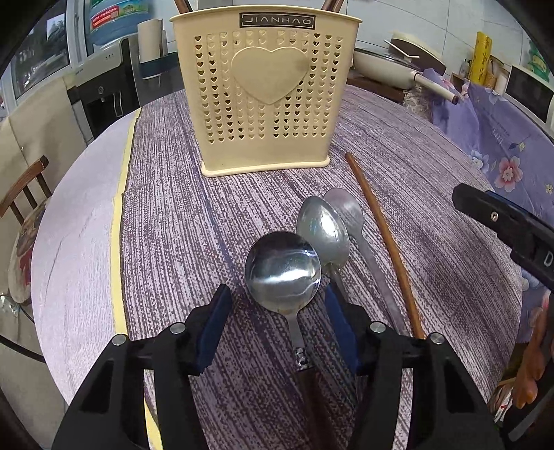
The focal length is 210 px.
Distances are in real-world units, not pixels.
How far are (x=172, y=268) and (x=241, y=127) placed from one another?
0.12m

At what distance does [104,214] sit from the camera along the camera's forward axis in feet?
0.53

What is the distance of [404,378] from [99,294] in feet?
0.72

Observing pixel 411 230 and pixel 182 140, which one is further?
pixel 182 140

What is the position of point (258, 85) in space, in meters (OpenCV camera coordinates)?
(-0.014, -0.110, 0.131)

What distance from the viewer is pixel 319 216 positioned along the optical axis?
139 mm

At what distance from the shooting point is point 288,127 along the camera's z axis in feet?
0.56

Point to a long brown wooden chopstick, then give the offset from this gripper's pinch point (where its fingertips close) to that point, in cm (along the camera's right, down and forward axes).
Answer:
(381, 225), offset (8.5, -4.1, 2.9)

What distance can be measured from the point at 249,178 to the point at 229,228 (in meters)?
0.06

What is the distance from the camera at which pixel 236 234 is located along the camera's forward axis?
15.3 cm

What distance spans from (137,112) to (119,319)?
17.95 inches

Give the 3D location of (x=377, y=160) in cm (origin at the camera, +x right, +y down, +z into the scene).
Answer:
(12.0, -8.6, 22.5)

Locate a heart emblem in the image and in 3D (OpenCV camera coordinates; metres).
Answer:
(267, 97), at (-0.008, -0.105, 0.141)

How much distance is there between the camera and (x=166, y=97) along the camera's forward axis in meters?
0.39

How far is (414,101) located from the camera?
0.57 meters

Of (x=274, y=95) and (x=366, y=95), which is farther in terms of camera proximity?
(x=366, y=95)

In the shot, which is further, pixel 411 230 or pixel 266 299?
pixel 411 230

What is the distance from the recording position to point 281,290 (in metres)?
0.12

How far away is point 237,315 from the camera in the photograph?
0.12 metres
